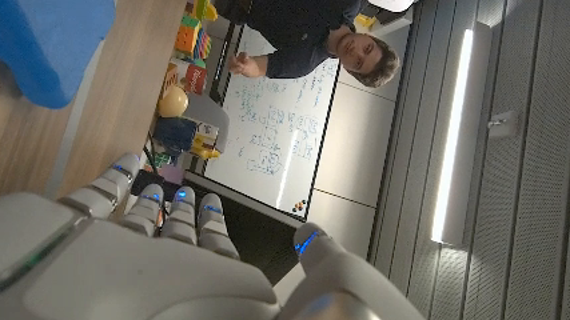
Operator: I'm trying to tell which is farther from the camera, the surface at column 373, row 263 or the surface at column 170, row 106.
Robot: the surface at column 373, row 263
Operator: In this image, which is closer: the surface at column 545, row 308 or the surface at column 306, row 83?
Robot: the surface at column 545, row 308
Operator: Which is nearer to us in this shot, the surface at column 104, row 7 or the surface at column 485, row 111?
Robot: the surface at column 104, row 7
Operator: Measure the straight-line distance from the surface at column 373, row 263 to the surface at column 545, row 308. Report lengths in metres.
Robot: 1.15 metres
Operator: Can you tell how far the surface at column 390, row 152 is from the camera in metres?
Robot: 2.64 metres
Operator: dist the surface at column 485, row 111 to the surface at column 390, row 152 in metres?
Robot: 0.79 metres
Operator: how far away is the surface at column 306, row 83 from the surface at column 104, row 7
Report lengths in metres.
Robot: 2.15 metres
